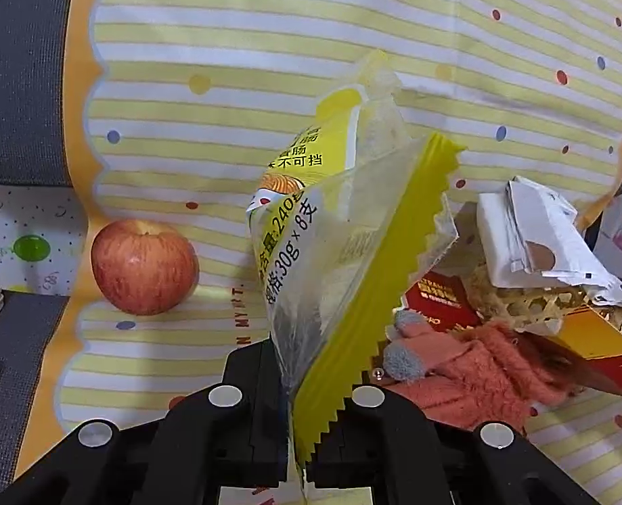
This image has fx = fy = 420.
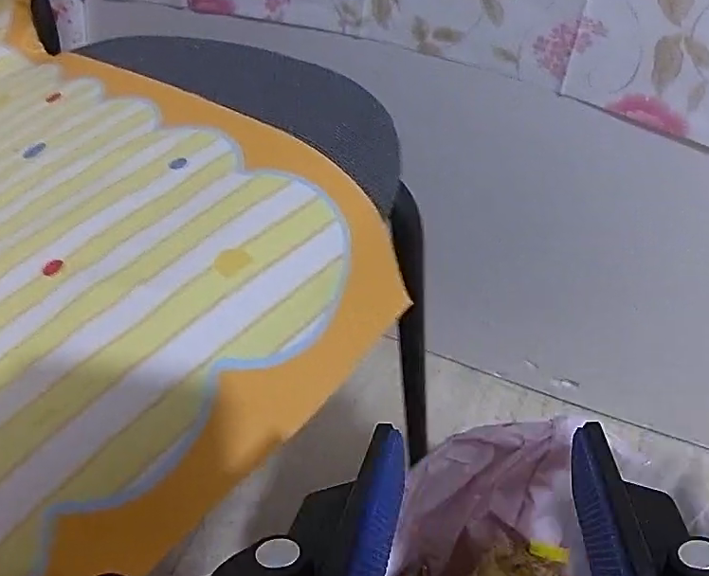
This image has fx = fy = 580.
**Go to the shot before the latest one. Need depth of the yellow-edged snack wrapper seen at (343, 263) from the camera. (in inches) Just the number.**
2.7

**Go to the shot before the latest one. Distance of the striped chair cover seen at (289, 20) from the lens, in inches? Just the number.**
9.7

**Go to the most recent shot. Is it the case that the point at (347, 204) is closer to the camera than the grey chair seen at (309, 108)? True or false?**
True

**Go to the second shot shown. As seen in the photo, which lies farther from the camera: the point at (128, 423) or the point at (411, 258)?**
point at (411, 258)

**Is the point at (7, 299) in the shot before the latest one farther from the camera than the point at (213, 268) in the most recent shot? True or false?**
True

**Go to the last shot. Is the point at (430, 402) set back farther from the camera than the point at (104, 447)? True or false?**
True

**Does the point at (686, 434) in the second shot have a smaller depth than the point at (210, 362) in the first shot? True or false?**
False

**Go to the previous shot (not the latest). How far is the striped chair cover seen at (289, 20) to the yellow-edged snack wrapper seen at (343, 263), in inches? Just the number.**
9.3

